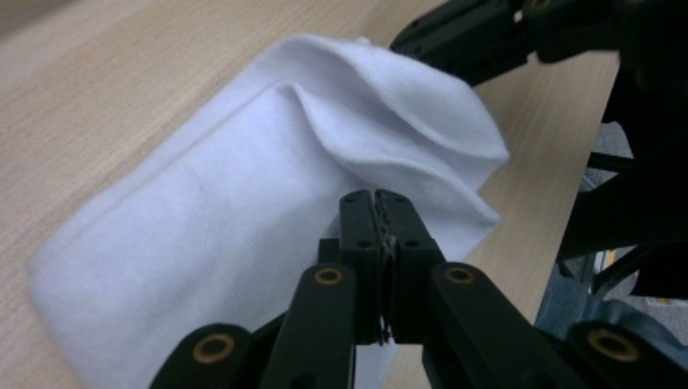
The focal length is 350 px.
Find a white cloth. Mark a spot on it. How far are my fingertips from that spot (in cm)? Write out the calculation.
Where the fingertips would meet: at (373, 217), depth ~ 11.4 cm
White cloth: at (182, 253), depth ~ 9.3 cm
Forward = object depth - fingertip depth = 9.3 - 11.4 = -2.1 cm
Right of the fingertips ~ -5.2 cm
Down from the fingertips ~ 0.8 cm
Straight-line distance = sqrt(forward**2 + right**2 + down**2) = sqrt((-2.1)**2 + (-5.2)**2 + 0.8**2) = 5.7 cm
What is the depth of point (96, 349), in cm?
8.8
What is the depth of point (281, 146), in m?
0.096
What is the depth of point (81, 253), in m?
0.090
